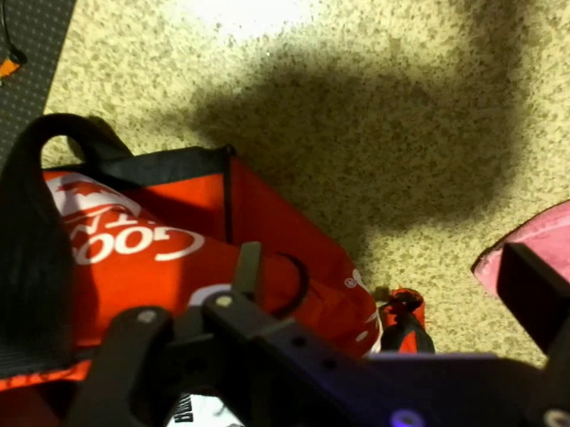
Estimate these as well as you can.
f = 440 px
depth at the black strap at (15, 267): 0.178 m
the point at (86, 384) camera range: 0.086 m
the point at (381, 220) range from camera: 0.381 m
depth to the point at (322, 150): 0.354 m
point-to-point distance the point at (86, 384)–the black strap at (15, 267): 0.115 m
